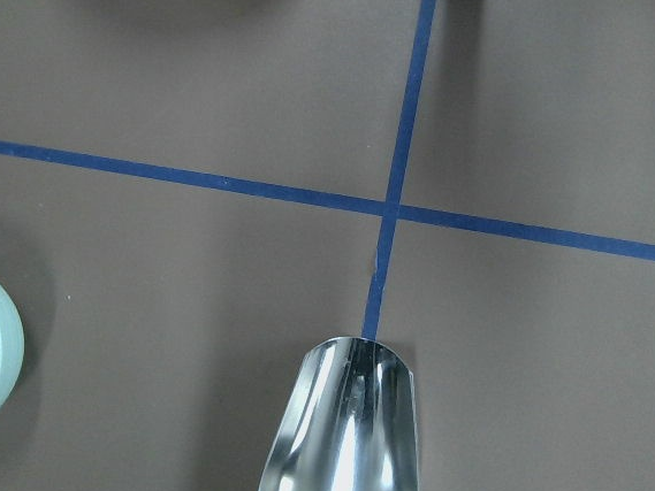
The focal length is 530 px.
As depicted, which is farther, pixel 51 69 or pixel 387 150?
pixel 51 69

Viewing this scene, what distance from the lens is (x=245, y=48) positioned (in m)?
0.385

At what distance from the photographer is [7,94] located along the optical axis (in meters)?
0.406

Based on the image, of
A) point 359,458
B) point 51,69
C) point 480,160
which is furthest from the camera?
point 51,69

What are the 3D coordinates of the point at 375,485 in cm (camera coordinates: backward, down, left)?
(-33.7, 15.2, -3.1)

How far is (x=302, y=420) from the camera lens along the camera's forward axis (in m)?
0.345

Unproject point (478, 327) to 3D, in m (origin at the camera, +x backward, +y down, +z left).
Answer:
(-0.357, 0.055, -0.101)

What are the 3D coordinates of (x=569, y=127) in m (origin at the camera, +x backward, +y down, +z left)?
(-0.356, -0.079, -0.161)

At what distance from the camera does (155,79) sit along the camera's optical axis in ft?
1.287

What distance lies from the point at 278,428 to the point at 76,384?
0.501ft

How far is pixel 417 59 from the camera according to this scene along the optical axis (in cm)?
37.0

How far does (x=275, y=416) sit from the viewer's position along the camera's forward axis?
0.370 m

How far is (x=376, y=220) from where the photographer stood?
36.8 cm

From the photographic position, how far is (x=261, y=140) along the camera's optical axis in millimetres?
380

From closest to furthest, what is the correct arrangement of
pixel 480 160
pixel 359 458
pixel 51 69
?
pixel 359 458 → pixel 480 160 → pixel 51 69

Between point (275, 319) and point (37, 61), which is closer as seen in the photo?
point (275, 319)

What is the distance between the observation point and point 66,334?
0.391 metres

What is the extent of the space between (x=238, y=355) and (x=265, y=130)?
0.530 feet

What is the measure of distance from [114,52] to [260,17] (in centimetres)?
11.4

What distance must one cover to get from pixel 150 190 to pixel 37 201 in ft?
0.294

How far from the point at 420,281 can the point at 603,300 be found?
0.387 ft

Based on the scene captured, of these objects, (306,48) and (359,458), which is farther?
(306,48)

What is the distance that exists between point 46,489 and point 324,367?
22.8 centimetres
